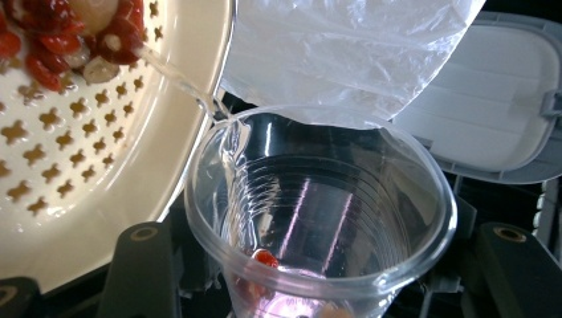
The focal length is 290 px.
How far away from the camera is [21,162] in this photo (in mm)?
89

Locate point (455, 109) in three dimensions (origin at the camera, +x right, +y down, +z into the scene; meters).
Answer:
(0.199, -0.057, 0.324)

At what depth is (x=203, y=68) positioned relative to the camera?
0.147m

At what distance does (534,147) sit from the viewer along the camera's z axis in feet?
0.961

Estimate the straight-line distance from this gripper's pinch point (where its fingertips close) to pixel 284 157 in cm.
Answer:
3.2

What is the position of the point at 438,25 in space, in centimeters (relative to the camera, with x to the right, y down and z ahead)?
(8.0, -6.8, 14.5)

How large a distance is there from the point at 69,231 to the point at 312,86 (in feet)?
0.535

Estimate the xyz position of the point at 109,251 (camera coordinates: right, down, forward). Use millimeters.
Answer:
(-72, 39, 121)

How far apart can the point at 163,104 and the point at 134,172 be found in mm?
37

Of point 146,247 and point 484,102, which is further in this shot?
point 484,102

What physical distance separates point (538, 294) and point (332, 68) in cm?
15.4

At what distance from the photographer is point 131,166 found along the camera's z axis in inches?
5.44

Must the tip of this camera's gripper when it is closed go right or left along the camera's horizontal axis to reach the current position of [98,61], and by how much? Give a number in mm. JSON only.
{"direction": "left", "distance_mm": 66}

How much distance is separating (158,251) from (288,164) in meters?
0.090

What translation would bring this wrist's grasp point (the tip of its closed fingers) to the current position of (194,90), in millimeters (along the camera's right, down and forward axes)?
(-53, -44, 35)

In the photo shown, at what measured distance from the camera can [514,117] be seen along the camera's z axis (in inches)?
12.06

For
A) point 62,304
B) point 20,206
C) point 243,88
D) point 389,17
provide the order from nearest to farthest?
1. point 62,304
2. point 20,206
3. point 389,17
4. point 243,88

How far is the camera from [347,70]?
0.179m

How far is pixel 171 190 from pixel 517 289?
0.135 meters

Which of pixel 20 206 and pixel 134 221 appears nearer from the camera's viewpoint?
pixel 20 206

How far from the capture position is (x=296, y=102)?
0.232 metres

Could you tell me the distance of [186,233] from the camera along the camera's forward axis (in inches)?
3.01

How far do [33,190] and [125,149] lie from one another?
4.3cm

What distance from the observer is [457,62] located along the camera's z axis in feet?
1.092

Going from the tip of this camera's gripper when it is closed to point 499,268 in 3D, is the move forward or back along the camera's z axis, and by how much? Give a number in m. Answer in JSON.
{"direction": "back", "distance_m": 0.055}

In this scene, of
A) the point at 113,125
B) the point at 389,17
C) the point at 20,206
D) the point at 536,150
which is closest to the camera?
the point at 20,206

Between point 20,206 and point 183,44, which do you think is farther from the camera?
point 183,44
